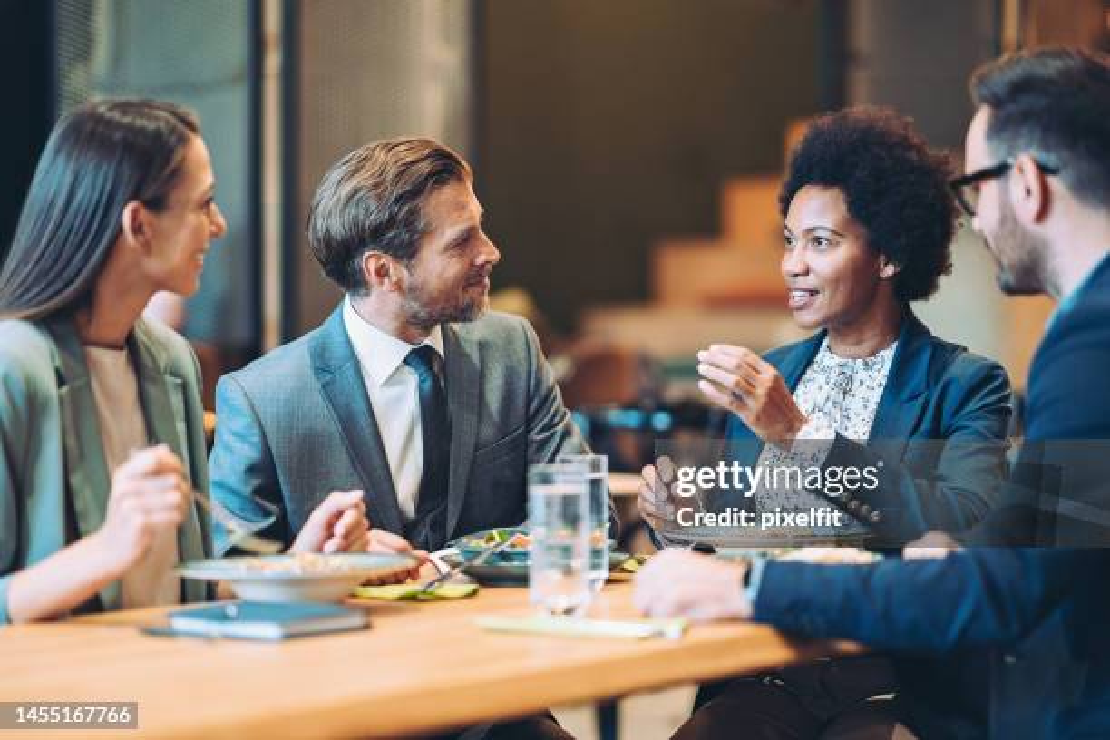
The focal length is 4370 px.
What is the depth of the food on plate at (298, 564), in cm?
366.4
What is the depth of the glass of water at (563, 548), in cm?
366.7
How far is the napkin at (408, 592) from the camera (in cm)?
377.8
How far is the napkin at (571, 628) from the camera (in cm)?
357.4
